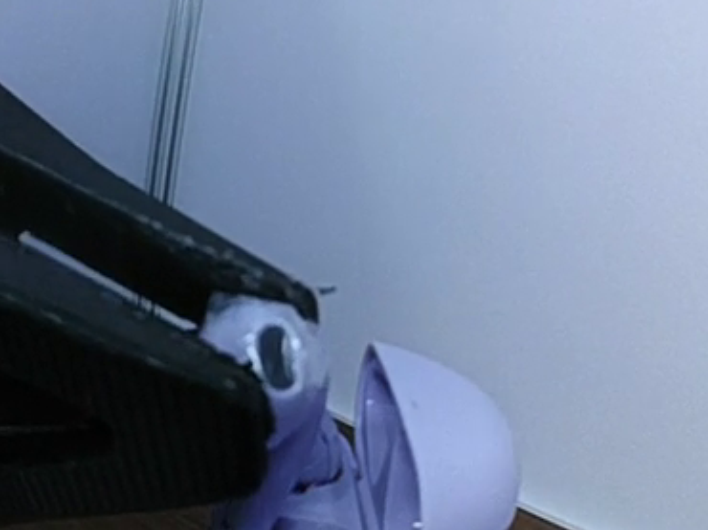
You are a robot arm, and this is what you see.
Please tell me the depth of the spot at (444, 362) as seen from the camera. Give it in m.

That's 0.689 metres.

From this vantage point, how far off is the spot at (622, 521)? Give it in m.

About 0.595 metres.

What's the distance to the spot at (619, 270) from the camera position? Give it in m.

It's 0.580 metres away.

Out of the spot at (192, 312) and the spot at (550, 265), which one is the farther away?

Probably the spot at (550, 265).

